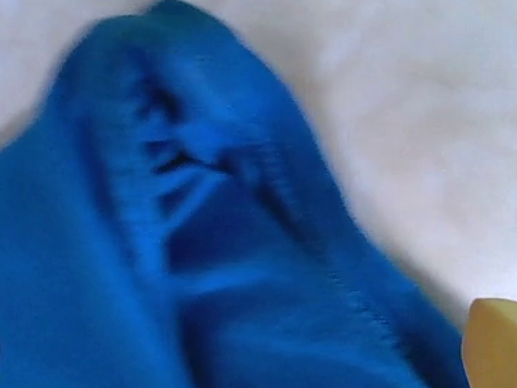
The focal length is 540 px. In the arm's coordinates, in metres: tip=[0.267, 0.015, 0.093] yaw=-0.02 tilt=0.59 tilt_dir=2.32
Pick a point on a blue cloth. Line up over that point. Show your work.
Blue cloth: at (166, 254)
Spot straight below the gripper: (335, 231)
Error right in the picture ≈ -0.053 m
Error up in the picture ≈ -0.010 m
Picture right, in the arm's axes = (cos(yaw), sin(yaw)) = (cos(-0.02), sin(-0.02)) = (1.000, -0.020)
Picture up, in the arm's axes = (-sin(yaw), cos(yaw)) = (0.020, 1.000)
Move = error right × picture right + error up × picture up = -0.053 × (1.000, -0.020) + (-0.010) × (0.020, 1.000) = (-0.053, -0.009) m
Goal = tip + move = (0.267, 0.015) + (-0.053, -0.009) = (0.214, 0.006) m
Distance to move = √((-0.053)² + (-0.009)²) = 0.054 m
Already lined up (within 0.02 m)? 0.054 ≥ 0.02, so no
